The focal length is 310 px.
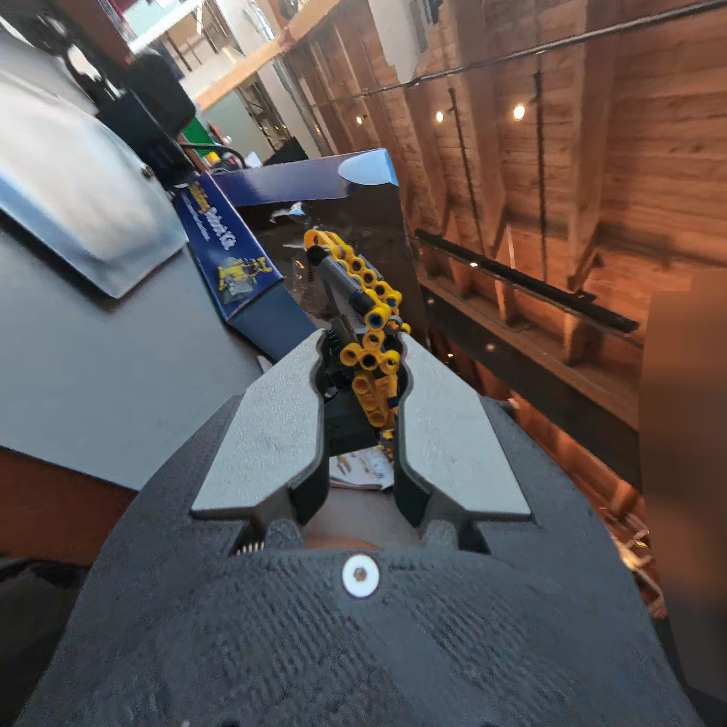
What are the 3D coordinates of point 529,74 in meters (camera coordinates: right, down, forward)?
(1.504, -2.622, 2.763)

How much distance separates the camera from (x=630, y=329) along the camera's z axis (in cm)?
303.3

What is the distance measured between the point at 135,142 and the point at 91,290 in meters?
0.266

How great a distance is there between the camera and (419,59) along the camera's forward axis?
2592mm

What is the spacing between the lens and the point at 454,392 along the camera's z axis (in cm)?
9.5

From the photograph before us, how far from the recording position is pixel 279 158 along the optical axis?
62.75 inches

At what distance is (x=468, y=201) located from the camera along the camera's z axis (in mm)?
4691

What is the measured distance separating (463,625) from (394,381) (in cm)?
8.5

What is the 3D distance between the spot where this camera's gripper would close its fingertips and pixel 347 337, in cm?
3.1

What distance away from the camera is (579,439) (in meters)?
4.425

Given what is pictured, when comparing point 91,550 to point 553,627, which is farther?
point 91,550

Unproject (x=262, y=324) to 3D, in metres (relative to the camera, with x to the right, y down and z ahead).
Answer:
(-0.088, -0.034, 0.264)

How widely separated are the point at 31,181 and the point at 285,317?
0.538 feet

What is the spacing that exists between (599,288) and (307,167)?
4400 millimetres

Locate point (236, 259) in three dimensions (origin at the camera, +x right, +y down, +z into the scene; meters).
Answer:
(-0.111, -0.091, 0.267)

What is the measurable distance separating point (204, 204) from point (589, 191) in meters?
3.644

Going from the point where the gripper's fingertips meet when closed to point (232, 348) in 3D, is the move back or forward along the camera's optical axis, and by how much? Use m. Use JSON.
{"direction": "forward", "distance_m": 0.081}

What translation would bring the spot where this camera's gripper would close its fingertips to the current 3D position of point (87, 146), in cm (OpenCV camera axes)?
(-17.5, -12.3, 4.2)

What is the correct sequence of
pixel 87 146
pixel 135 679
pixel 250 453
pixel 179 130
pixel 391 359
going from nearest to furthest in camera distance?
pixel 135 679 < pixel 250 453 < pixel 391 359 < pixel 87 146 < pixel 179 130

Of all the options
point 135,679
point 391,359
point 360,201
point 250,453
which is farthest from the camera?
point 360,201

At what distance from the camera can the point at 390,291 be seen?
0.140 m

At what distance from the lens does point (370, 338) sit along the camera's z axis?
0.398 feet

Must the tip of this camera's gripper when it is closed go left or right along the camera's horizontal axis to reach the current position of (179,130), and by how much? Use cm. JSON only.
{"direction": "left", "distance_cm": 21.4}

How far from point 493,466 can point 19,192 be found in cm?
18.7

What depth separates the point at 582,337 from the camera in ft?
14.056

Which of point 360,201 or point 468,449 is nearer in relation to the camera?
point 468,449

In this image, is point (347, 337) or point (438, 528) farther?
point (347, 337)
